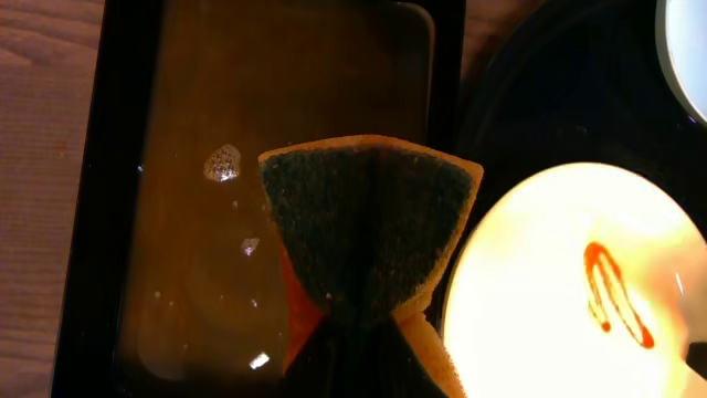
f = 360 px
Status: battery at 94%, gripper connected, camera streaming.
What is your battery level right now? 94%
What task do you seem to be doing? Washing a dirty plate with a sponge.
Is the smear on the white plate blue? No, it's red.
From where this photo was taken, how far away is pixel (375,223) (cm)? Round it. 8 cm
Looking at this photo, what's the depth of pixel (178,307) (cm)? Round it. 21 cm
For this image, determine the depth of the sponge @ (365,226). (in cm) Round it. 8 cm
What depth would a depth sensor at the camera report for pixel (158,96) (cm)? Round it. 22 cm
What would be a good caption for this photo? A gripper holds an orange and dark green sponge above a black tray of murky water, beside a plate with a red smear.
